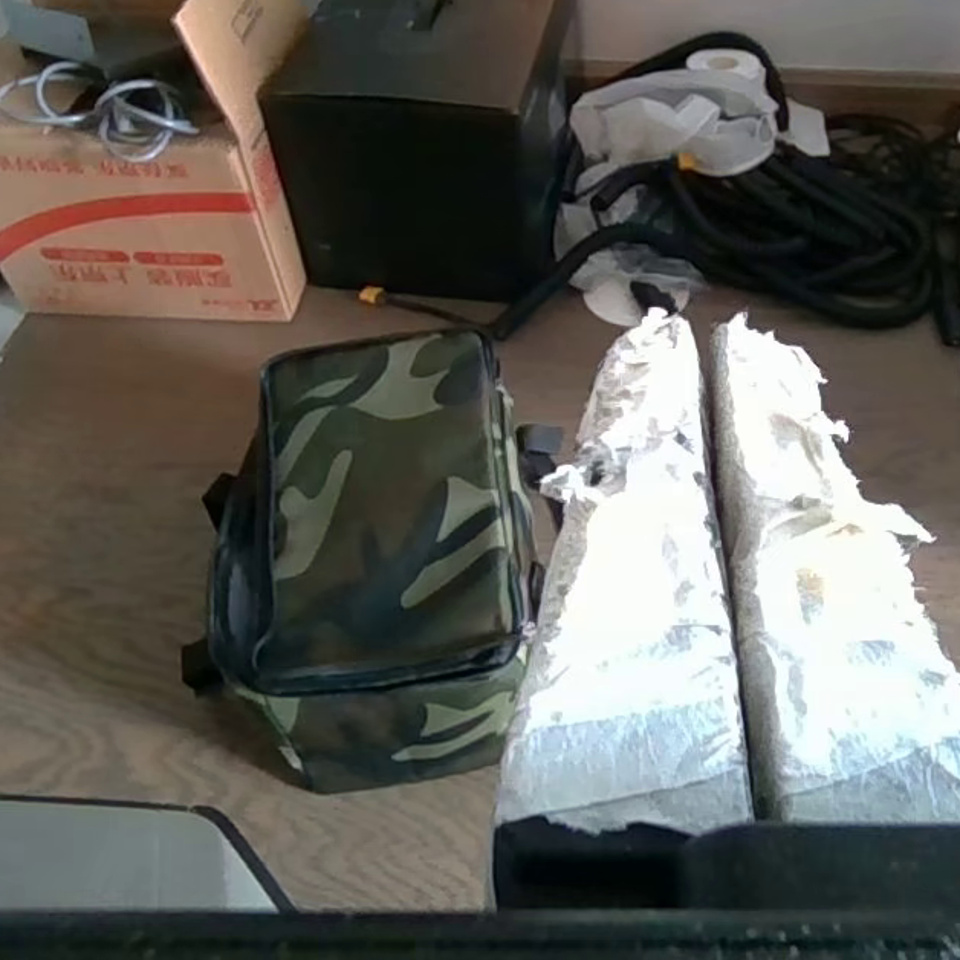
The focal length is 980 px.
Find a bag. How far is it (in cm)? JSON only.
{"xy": [376, 575], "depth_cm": 68.8}
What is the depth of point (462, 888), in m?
0.71
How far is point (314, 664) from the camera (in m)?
0.64
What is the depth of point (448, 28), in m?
1.01
